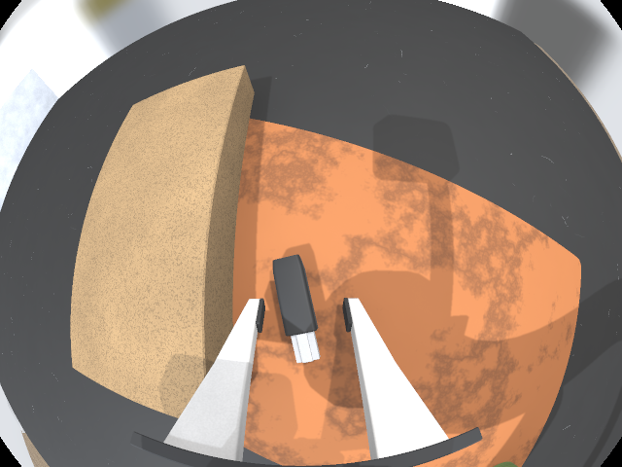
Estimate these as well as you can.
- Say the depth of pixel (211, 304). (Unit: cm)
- 10.0 centimeters
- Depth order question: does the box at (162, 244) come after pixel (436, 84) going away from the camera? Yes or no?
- no
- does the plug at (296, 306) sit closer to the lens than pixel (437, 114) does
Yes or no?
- yes
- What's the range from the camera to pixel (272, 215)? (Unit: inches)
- 5.6 inches
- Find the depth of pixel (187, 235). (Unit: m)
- 0.105 meters
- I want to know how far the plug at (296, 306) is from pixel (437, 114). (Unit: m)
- 0.191 meters
